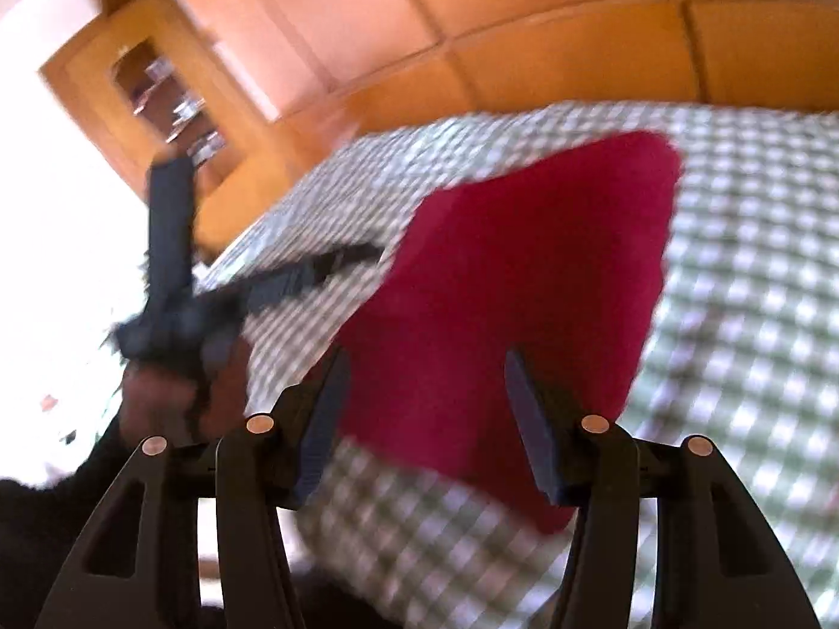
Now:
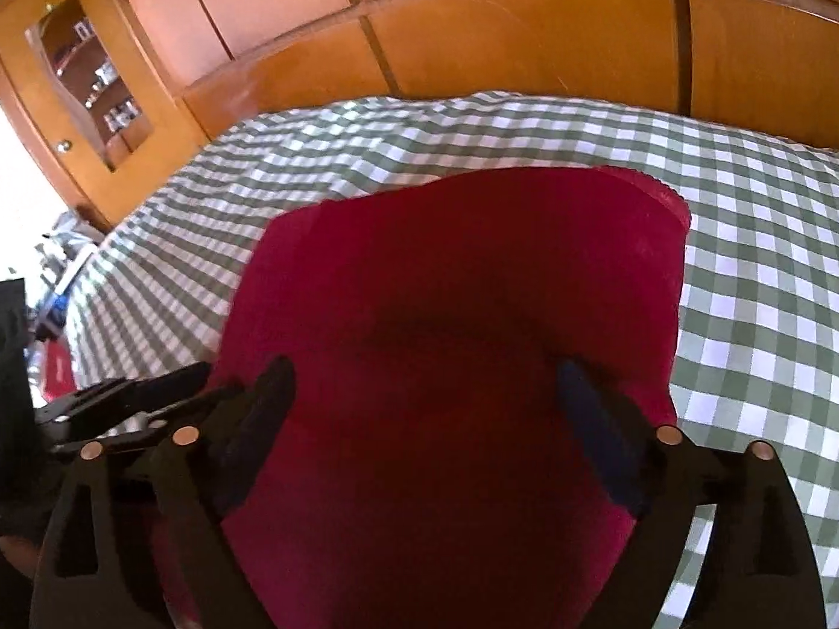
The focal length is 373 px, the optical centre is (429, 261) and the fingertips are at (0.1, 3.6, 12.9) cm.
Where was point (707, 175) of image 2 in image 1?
[710, 147]
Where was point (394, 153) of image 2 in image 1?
[492, 156]
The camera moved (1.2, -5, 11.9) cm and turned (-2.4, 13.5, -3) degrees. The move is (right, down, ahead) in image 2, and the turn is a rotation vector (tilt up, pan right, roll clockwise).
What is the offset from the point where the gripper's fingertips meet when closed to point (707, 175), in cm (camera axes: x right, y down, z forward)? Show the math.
In image 1: (710, 147)
Lens distortion: too large to triangulate
Estimated depth ≈ 20.1 cm
Right of the camera ≈ 19.3 cm
Down from the camera ≈ -6.0 cm
From the fingertips = (right, down, depth) - fingertips = (19.3, -6.0, 20.1) - (0.1, 3.6, 12.9) = (19.2, -9.6, 7.2) cm
If I closed now, would that point be between the fingertips? no
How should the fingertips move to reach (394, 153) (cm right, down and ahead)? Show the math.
In image 1: (492, 156)
Lens distortion: too large to triangulate
Estimated depth ≈ 33.8 cm
Right of the camera ≈ -3.3 cm
Down from the camera ≈ -10.1 cm
From the fingertips = (right, down, depth) - fingertips = (-3.3, -10.1, 33.8) - (0.1, 3.6, 12.9) = (-3.4, -13.7, 20.9) cm
If I closed now, would that point be between the fingertips? no
